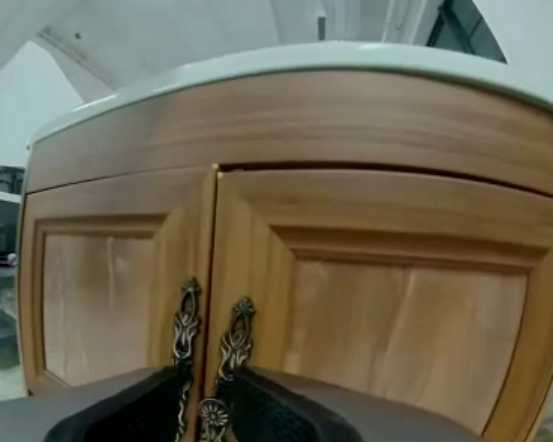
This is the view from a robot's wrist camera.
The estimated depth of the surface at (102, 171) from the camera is 0.16m.
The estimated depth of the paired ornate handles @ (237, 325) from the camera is 0.13m.
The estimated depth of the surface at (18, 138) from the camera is 1.66m.
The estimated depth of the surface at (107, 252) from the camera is 0.15m.
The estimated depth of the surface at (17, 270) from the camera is 0.16m.
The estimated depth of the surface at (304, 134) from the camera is 0.15m.
